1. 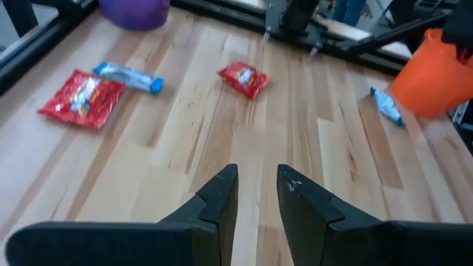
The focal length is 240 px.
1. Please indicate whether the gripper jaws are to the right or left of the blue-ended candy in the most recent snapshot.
Left.
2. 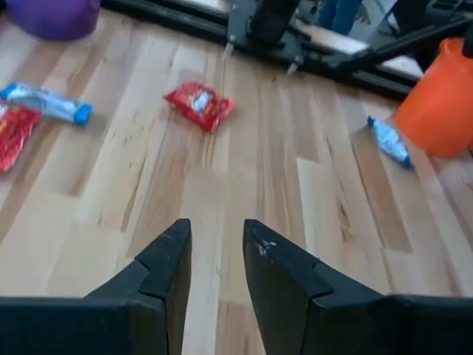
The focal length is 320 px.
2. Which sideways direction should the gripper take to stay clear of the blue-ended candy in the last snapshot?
Left.
